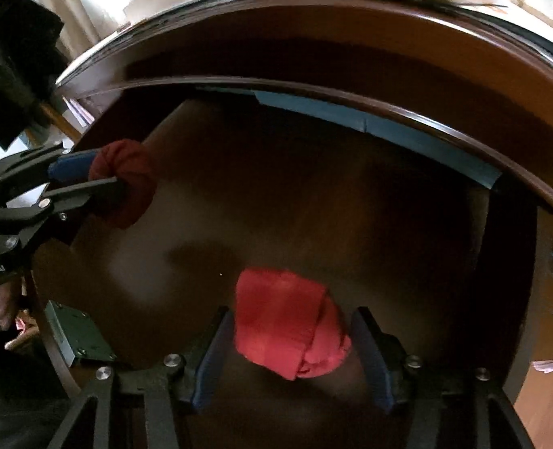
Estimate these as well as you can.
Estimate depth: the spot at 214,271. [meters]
Its depth is about 0.177 meters.
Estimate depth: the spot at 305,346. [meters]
Its depth is about 0.098 meters.
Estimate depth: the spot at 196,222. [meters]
Its depth is about 0.201 meters.
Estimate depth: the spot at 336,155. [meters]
Its depth is about 0.199 meters.
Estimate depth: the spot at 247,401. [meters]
Its depth is about 0.132 meters.
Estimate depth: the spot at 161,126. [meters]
Its depth is about 0.292 meters.
